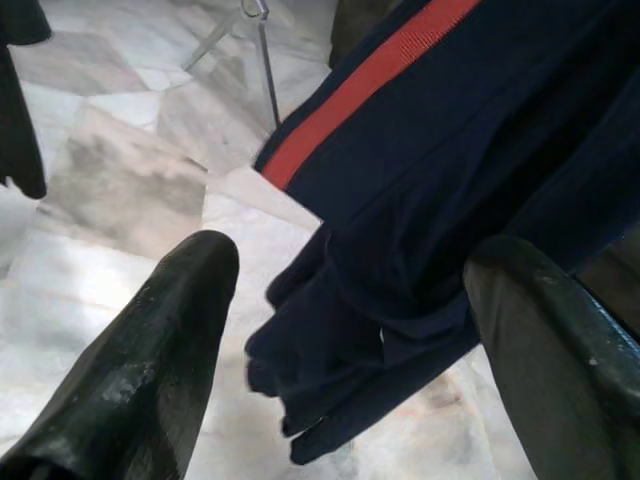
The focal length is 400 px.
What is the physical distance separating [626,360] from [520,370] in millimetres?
20

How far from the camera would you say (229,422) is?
681 millimetres

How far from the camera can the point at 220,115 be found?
42.09 inches

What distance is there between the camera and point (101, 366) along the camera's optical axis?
0.182 feet

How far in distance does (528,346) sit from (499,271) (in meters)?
0.018

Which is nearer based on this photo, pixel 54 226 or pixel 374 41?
pixel 374 41

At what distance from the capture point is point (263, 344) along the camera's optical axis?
0.338m

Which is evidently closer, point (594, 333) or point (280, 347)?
point (594, 333)

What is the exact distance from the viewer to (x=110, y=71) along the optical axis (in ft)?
3.323

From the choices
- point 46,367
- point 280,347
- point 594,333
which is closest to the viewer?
point 594,333

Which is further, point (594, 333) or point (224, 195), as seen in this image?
point (224, 195)

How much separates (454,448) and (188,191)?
77.1 cm

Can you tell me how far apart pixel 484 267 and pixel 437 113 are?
77mm

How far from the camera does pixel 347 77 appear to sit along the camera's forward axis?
6.11 inches

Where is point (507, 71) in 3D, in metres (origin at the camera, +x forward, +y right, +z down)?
(0.133, 0.062, -0.056)

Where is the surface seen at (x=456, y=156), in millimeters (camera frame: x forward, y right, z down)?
(149, 51, -31)

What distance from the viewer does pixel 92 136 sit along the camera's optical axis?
88.5 centimetres

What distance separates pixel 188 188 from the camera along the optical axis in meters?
0.900

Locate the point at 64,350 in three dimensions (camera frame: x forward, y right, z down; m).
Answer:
(0.633, -0.405, 0.176)

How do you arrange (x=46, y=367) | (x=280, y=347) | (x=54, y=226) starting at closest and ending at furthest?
(x=280, y=347) → (x=46, y=367) → (x=54, y=226)

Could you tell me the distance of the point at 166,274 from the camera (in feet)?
0.240

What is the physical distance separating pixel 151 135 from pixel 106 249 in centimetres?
32.6

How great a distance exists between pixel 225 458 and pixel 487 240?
0.678m
